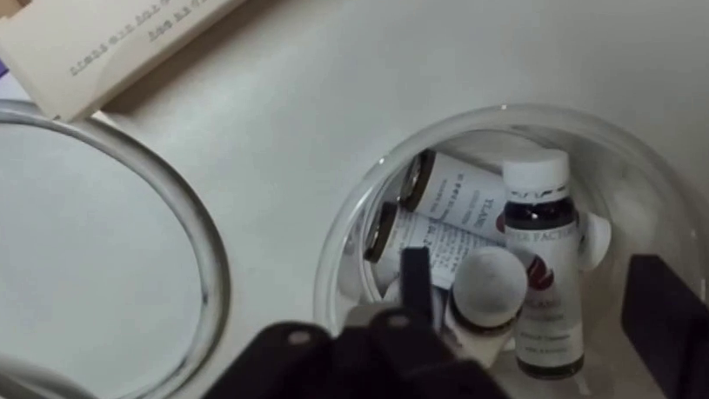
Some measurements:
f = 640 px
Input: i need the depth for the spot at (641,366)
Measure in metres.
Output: approx. 0.257 m
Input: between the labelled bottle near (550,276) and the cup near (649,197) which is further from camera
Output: the cup
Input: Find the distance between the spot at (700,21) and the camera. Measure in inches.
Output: approx. 9.2 in
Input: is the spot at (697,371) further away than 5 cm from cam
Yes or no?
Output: yes
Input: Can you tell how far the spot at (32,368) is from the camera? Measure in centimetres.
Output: approx. 27.4 cm
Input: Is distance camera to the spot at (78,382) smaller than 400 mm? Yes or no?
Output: yes
